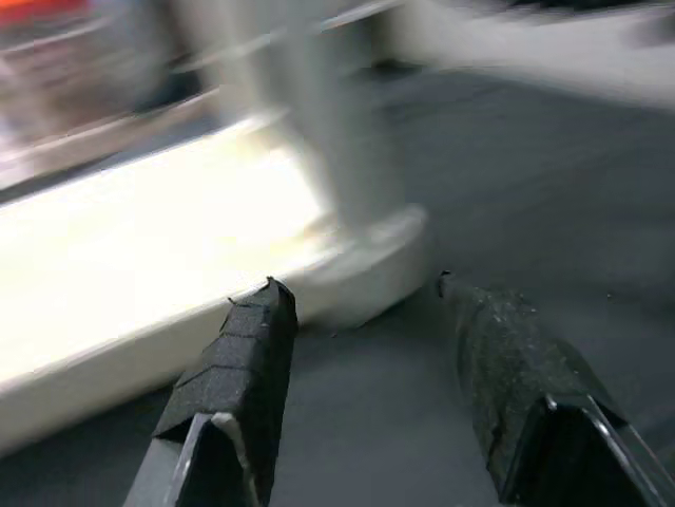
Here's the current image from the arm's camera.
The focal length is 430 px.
* **point (240, 408) distance from lens (centimeters):** 6.2
* **further back: point (135, 41) or point (481, 428):** point (135, 41)
* **distance point (240, 408) to point (135, 41) (centimeters):** 105.6
* **point (126, 77) z-depth (centimeters):** 91.3
